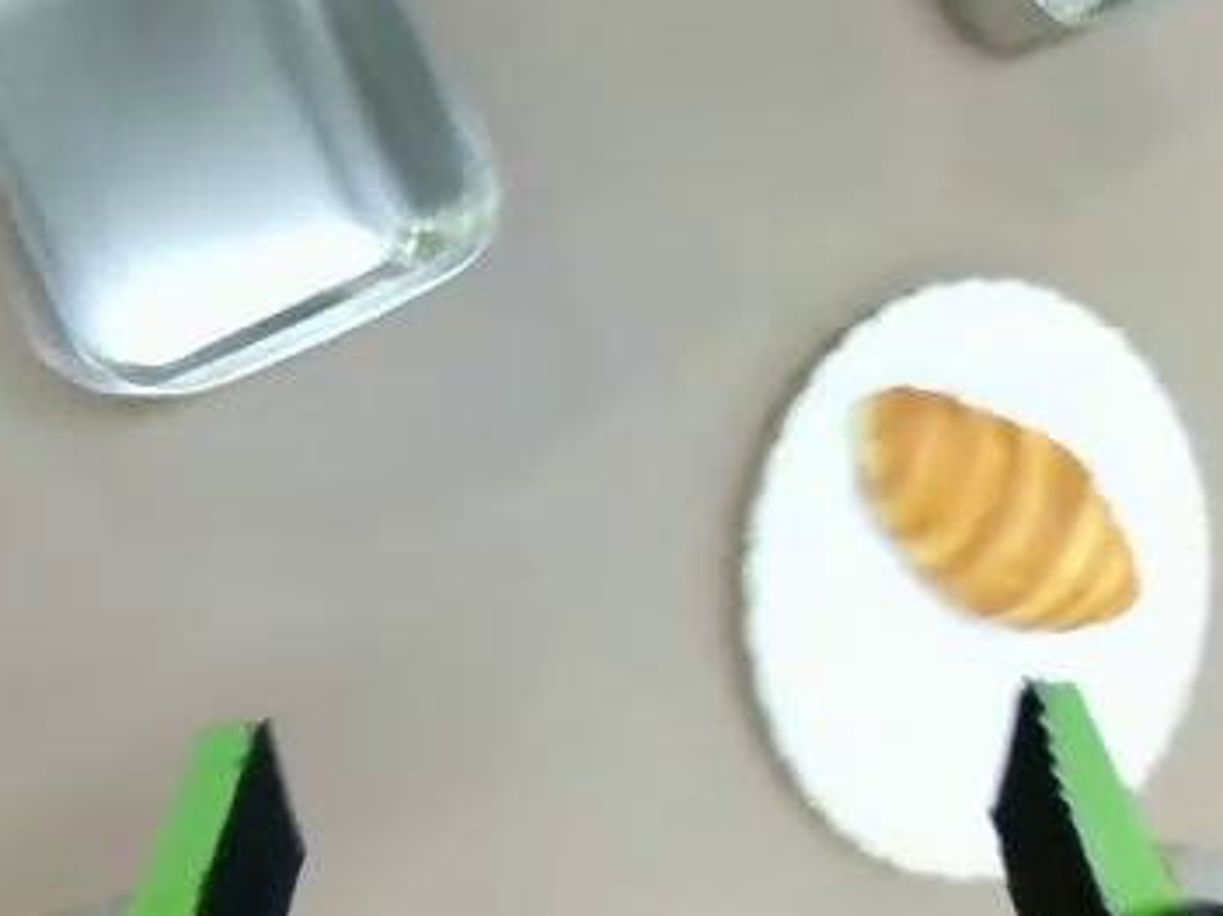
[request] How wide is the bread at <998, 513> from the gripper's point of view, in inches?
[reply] 2.7 in
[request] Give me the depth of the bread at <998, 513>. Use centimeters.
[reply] 41.4 cm
